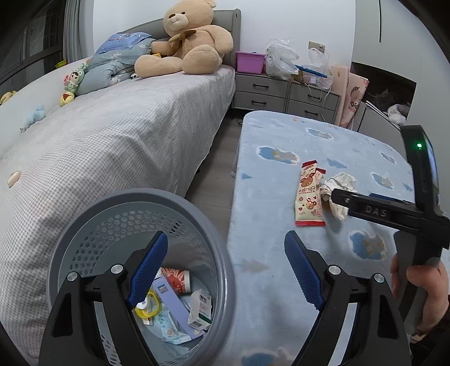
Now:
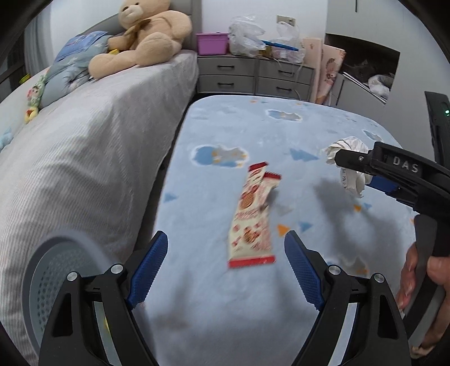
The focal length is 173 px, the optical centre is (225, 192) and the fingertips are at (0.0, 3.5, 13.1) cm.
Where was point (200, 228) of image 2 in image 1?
[273, 198]
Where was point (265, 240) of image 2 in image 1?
[319, 209]
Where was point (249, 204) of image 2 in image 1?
[309, 183]
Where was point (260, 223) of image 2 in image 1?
[316, 197]
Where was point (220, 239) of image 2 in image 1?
[288, 207]
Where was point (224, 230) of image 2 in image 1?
[291, 201]
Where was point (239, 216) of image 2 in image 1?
[302, 191]
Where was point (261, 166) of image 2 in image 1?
[312, 163]
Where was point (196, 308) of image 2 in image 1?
[274, 253]
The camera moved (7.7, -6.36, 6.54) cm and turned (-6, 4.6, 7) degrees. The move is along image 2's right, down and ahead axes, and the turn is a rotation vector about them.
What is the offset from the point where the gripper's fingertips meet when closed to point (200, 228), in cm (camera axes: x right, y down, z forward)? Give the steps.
Same point in image 1: (273, 198)
Lens distortion: small
With the camera's turn undone = (273, 198) rotated by (6, -4.6, -7) degrees = (258, 175)
Parallax in x = 258 - 200 = 58 px
Pixels from centre = 258 - 225 = 33 px
Depth = (focal length · move right - pixels from centre · move ahead) / parallax = (173 · 7.7 - 33 · 6.54) / 58 = (1332.1 - 215.82) / 58 = 1116.28 / 58 = 19.2 cm
Right of the camera = (x - centre x) · depth / focal length = (200 - 225) · 19.2 / 173 = -2.8 cm
Down from the camera = (y - centre y) · depth / focal length = (228 - 192) · 19.2 / 173 = 4.0 cm
Offset = (right, down, depth) - fingertips = (-2.8, 4.0, 19.2) - (0.0, 3.5, 13.1) = (-2.8, 0.5, 6.1) cm
Would the fingertips close on that exact spot? no
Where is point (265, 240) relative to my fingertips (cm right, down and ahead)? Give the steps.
Same point in image 1: (319, 209)
Lens distortion: large, but it mostly cancels out here
With the camera's turn undone = (319, 209) rotated by (6, -4.6, -7) degrees = (302, 180)
Parallax in y = 180 - 240 = -60 px
Pixels from centre = 180 - 192 = -12 px
Depth = (focal length · move down - pixels from centre · move ahead) / parallax = (173 · (-6.36) - (-12) · 6.54) / (-60) = (-1100.28 - (-78.48)) / (-60) = -1021.8 / (-60) = 17.0 cm
Right of the camera ≈ 4.0 cm
Down from the camera ≈ 5.0 cm
Offset = (right, down, depth) - fingertips = (4.0, 5.0, 17.0) - (0.0, 3.5, 13.1) = (4.0, 1.5, 3.9) cm
Would the fingertips close on that exact spot? no
